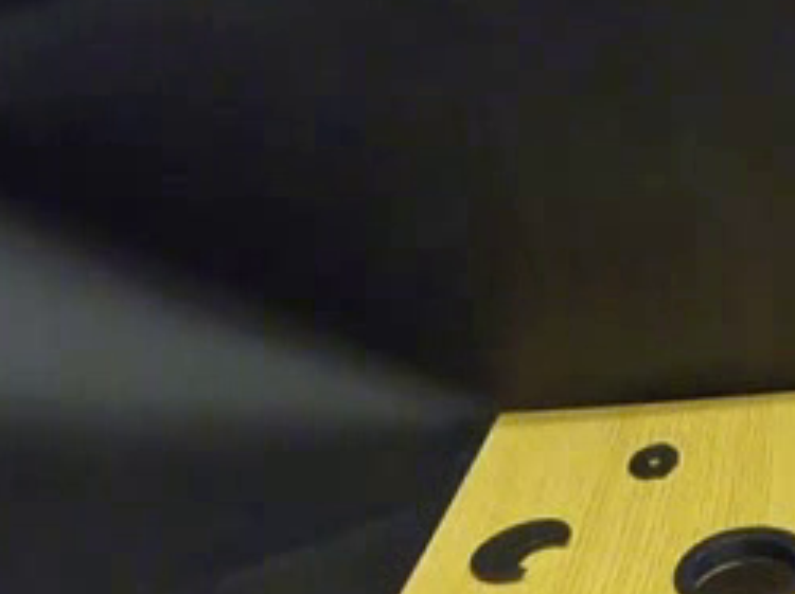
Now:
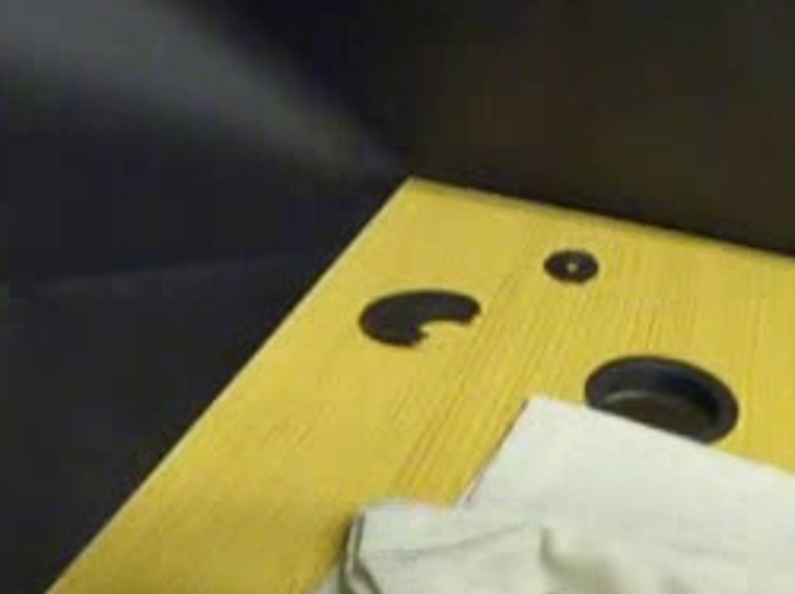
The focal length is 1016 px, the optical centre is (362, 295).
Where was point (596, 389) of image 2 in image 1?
[685, 576]
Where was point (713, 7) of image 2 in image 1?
[686, 207]
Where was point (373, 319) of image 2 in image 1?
[481, 563]
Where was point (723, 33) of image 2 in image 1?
[705, 225]
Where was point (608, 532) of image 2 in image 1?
out of view
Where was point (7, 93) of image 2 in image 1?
[127, 432]
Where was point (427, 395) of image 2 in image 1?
out of view
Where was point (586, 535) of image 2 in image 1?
out of view
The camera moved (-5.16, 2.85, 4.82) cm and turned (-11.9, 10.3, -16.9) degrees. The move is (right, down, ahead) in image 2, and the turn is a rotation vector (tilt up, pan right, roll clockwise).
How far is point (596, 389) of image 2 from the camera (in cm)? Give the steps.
Same point in image 1: (685, 576)
Lens distortion: too large to triangulate
Depth by eye ~ 34.3 cm
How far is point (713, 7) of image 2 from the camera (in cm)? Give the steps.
Same point in image 1: (686, 207)
Lens distortion: too large to triangulate
Depth by eye ~ 34.1 cm
